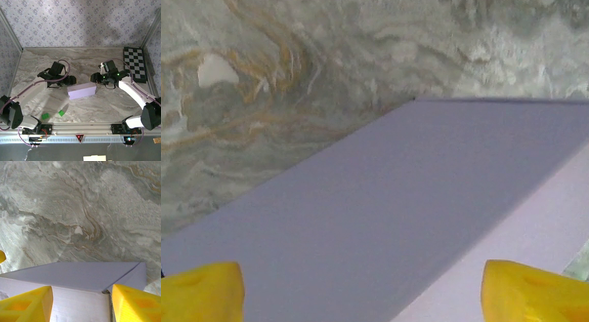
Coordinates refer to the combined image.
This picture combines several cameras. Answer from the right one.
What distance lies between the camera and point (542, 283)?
0.262ft

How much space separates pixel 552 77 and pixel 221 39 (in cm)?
32.0

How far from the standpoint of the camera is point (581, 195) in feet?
0.549

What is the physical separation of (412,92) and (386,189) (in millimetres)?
131

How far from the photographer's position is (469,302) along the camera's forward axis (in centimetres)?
13.3

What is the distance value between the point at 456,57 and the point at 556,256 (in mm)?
195

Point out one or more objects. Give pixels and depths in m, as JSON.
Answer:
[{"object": "box", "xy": [381, 214], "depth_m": 0.162}]

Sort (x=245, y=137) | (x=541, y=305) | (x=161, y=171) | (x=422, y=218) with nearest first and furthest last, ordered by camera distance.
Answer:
(x=541, y=305), (x=422, y=218), (x=161, y=171), (x=245, y=137)

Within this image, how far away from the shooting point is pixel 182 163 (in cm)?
20.6

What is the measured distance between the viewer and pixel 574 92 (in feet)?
1.394

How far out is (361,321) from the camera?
11.6 centimetres

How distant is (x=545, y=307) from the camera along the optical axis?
7.0cm

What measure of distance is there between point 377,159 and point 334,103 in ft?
0.204

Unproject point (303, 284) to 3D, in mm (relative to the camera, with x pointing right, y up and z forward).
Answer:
(-24, -41, 137)

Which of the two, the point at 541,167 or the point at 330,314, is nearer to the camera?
the point at 330,314

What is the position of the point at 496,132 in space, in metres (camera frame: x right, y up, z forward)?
(0.059, 0.015, 0.199)

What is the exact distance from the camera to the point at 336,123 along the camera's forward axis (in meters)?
0.259

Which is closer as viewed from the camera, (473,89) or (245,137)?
(245,137)
